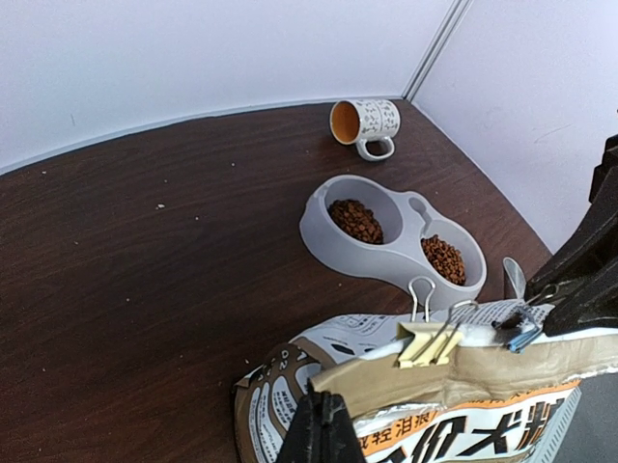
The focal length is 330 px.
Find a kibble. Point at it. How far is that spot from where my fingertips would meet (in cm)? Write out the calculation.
Where the fingertips would meet: pixel (321, 409), depth ≈ 9.3 cm
Kibble: pixel (352, 217), depth ≈ 47.3 cm
Forward = object depth - fingertip depth = 47.3 - 9.3 = 38.0 cm
Right of the fingertips ≈ 5.1 cm
Down from the fingertips ≈ -8.8 cm
Distance = √(forward² + right² + down²) = √(38.0² + 5.1² + (-8.8)²) = 39.3 cm
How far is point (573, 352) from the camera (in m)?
0.133
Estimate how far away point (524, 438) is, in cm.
16.2
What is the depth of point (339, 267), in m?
0.435
